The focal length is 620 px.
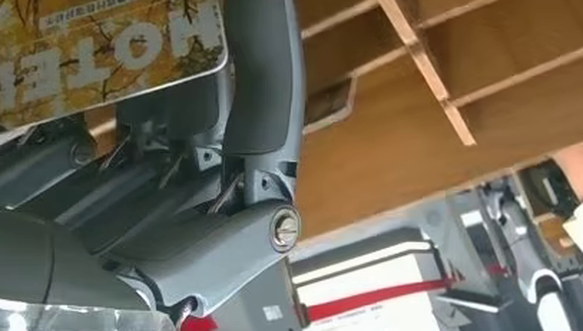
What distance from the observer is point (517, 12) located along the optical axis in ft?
0.592

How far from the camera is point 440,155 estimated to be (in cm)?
21.1

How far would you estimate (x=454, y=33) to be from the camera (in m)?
0.186

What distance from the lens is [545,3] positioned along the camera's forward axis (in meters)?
0.178

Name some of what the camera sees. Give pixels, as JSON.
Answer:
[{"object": "card printed HOTEL", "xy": [88, 49]}]

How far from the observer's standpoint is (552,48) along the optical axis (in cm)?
17.7

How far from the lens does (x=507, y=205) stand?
2.064 meters

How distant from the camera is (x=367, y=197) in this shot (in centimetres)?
21.9
